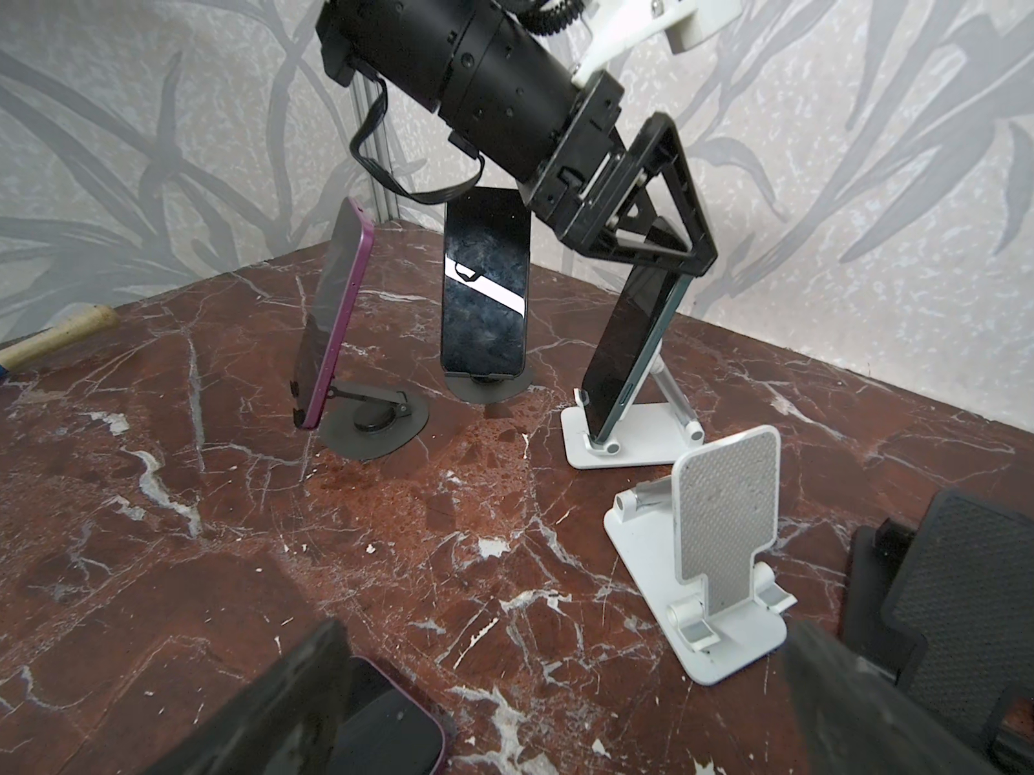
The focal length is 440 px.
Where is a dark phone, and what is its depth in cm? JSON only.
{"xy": [488, 216], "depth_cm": 36.3}
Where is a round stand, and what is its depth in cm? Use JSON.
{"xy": [475, 391], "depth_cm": 40.9}
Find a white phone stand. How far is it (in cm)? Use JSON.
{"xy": [656, 431], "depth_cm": 36.5}
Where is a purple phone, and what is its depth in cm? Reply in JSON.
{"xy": [351, 243], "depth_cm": 27.9}
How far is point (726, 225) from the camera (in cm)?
50.6
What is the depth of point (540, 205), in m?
0.216
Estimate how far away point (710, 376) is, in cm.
44.1
